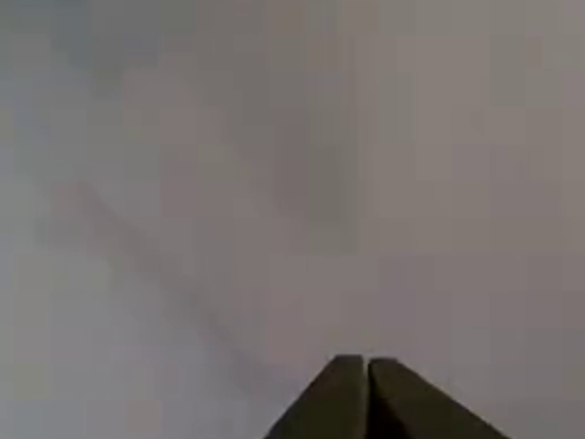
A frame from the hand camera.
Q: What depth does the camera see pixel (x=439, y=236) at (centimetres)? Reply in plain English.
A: Approximately 13.0 cm.
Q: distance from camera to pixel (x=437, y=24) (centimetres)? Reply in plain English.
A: Approximately 13.9 cm.
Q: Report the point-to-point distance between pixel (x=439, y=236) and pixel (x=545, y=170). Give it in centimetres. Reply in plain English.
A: Just about 2.2 cm.
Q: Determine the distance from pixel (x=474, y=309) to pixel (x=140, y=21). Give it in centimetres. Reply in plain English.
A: It comes to 8.3 cm.
